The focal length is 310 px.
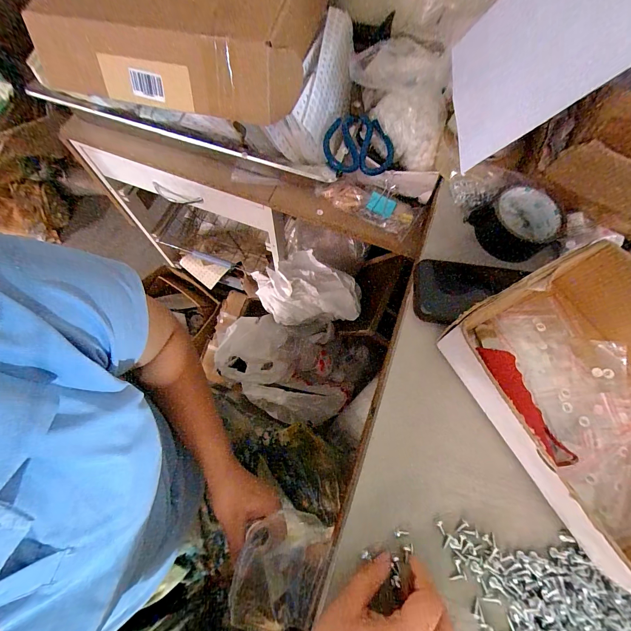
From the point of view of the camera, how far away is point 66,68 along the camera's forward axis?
0.45 m

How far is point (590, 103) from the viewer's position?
318 mm

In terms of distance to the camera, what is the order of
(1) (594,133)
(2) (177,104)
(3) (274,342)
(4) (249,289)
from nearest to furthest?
(1) (594,133)
(2) (177,104)
(3) (274,342)
(4) (249,289)

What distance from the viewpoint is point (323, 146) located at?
50.0 cm

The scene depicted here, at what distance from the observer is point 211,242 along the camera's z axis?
3.448ft

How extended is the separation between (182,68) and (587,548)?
0.68m

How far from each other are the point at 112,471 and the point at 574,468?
0.41 meters

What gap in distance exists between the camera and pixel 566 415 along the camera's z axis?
312 mm

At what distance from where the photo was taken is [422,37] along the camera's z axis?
487mm

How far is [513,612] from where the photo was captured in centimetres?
27.4

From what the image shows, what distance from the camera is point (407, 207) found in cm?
52.3

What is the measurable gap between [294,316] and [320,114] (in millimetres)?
400

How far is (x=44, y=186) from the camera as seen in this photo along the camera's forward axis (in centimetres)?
134.5

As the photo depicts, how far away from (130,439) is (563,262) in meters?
0.40

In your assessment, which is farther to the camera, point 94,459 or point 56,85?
point 56,85

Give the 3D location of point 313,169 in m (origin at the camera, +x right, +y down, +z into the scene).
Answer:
(-0.003, -0.221, 0.471)

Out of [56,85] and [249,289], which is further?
[249,289]

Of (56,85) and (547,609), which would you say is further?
(56,85)

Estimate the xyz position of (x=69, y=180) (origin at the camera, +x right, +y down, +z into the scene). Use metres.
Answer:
(-1.070, -0.587, 1.356)

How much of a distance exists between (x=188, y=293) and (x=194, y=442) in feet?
2.63

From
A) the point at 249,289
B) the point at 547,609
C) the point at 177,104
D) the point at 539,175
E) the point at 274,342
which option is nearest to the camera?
the point at 547,609

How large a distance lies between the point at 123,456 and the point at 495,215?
487mm

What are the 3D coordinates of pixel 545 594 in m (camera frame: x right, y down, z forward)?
(0.203, 0.246, 0.275)
